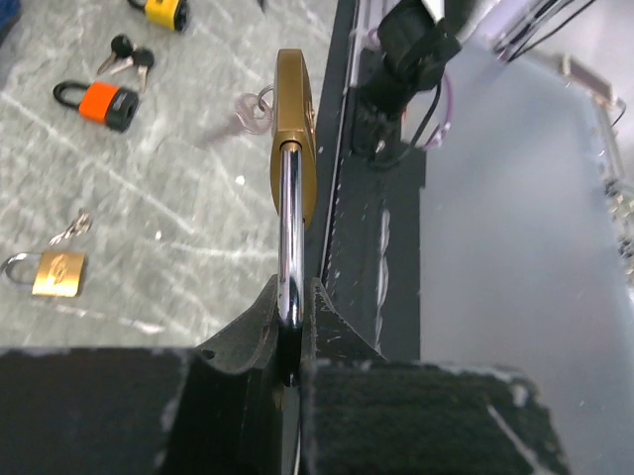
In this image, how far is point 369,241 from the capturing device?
45.1 centimetres

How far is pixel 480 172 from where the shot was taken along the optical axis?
0.572 m

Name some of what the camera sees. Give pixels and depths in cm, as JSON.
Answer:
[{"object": "key", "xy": [236, 123], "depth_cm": 45.0}]

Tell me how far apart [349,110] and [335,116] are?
22 mm

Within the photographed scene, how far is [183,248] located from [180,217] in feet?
0.110

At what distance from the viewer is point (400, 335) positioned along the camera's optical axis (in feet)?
1.369

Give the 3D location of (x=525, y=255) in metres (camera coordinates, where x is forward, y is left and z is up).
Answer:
(0.541, -0.294, -0.022)

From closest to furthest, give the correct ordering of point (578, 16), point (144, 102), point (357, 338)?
point (357, 338) → point (144, 102) → point (578, 16)

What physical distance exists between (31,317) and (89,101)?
0.683 feet

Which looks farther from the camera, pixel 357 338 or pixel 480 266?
pixel 480 266

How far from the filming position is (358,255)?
0.439 metres

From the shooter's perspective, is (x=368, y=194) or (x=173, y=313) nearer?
(x=173, y=313)

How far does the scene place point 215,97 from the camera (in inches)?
17.84

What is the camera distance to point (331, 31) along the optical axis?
57.8 cm

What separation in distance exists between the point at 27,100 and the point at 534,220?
650mm

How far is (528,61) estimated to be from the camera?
2.485ft

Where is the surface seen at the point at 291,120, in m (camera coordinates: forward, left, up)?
(0.126, 0.008, 0.039)

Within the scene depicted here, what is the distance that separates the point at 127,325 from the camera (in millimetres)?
330
